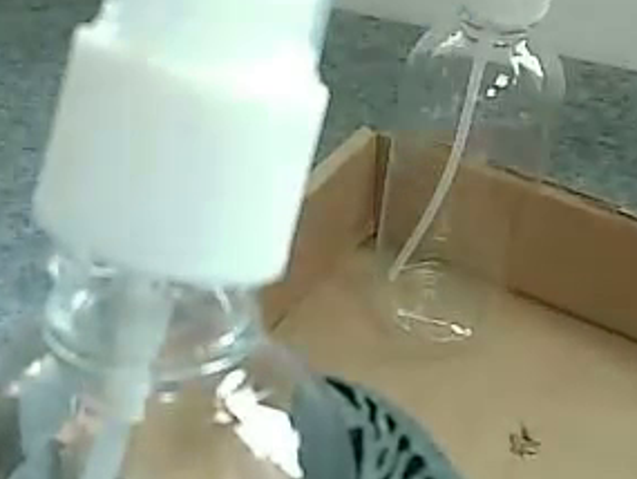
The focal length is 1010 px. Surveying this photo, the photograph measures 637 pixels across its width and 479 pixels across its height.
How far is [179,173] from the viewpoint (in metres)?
0.086

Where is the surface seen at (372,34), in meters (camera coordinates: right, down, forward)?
(0.024, -0.092, 0.455)

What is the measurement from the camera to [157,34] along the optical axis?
84mm

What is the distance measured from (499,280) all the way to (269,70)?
23.6 centimetres

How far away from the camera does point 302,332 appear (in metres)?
0.303

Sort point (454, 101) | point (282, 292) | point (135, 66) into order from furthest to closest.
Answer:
point (282, 292) > point (454, 101) > point (135, 66)

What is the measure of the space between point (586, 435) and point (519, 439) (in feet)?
0.061

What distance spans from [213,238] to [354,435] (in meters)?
0.031

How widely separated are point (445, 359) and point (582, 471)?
1.88 inches

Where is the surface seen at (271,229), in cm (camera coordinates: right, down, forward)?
(-0.4, -0.1, 9.2)

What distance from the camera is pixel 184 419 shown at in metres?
0.097

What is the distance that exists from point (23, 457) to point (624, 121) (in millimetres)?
356

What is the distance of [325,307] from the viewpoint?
12.36 inches

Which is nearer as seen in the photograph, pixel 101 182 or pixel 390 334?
pixel 101 182

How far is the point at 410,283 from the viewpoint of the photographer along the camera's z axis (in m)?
0.312

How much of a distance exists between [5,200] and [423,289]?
0.147 meters

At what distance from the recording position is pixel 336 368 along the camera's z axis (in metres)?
0.294

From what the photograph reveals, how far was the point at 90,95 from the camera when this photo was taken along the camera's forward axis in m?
0.087

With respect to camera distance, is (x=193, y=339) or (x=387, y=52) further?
(x=387, y=52)

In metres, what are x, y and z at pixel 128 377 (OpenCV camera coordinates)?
(-0.018, 0.013, 0.096)

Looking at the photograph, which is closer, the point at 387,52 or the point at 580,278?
the point at 580,278

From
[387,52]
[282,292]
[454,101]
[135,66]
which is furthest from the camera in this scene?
[387,52]

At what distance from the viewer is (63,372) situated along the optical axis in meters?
0.098
